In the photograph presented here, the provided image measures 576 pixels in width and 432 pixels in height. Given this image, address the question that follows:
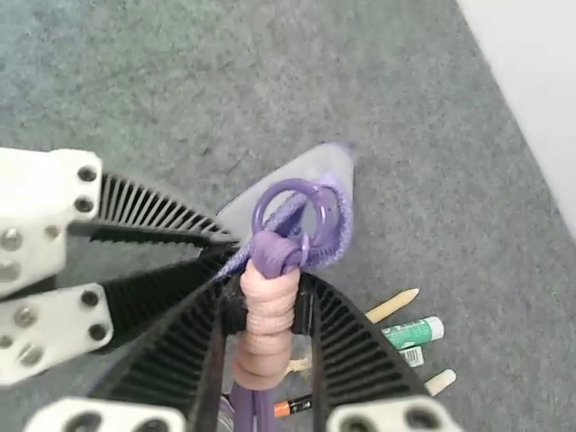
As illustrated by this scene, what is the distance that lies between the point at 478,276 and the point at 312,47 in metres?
0.26

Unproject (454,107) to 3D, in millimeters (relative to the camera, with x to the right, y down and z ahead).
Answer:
(160, -110, 411)

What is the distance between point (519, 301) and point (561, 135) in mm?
169

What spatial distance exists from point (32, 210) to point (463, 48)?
0.44 meters

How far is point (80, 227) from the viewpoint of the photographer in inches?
5.32

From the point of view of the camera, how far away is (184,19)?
348mm

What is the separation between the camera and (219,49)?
352mm

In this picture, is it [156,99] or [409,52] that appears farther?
[409,52]

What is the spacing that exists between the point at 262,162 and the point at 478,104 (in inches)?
9.41

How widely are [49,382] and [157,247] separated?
0.11 metres

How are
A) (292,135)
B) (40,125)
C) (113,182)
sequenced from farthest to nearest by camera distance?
(292,135) → (40,125) → (113,182)

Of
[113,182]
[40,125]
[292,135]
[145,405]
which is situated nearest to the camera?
[145,405]

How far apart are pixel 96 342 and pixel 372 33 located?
1.225ft

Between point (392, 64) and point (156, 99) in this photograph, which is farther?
point (392, 64)

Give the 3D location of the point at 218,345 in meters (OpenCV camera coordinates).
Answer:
(-0.020, 0.033, 0.104)

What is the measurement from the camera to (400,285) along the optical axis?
14.12 inches

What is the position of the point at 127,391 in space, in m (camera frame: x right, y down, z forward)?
(-0.033, 0.035, 0.080)

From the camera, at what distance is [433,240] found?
376 millimetres

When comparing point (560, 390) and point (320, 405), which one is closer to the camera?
point (320, 405)

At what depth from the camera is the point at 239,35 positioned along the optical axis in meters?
0.36

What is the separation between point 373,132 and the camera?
38.0 cm

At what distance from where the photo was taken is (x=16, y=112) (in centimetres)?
29.9

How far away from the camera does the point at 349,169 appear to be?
36.0cm
